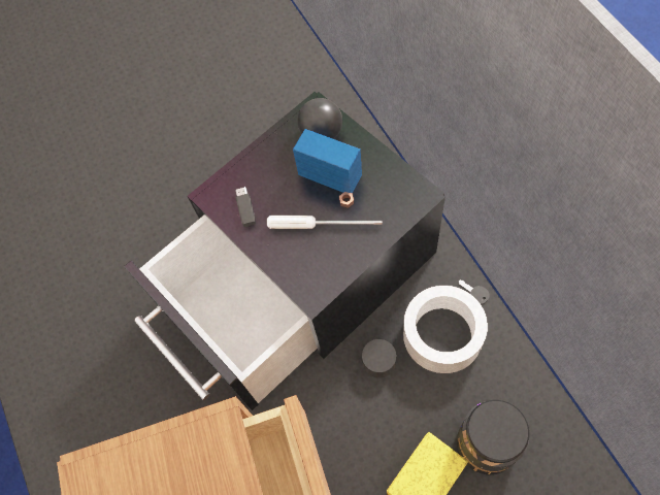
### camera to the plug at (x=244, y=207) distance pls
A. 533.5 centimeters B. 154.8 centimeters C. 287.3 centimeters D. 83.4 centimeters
D. 83.4 centimeters

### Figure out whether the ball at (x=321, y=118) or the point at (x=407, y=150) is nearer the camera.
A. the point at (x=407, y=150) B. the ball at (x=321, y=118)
B. the ball at (x=321, y=118)

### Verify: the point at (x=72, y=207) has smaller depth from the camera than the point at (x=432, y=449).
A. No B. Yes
A. No

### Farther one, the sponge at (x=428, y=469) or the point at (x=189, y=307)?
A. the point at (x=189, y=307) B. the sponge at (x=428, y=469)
A. the point at (x=189, y=307)

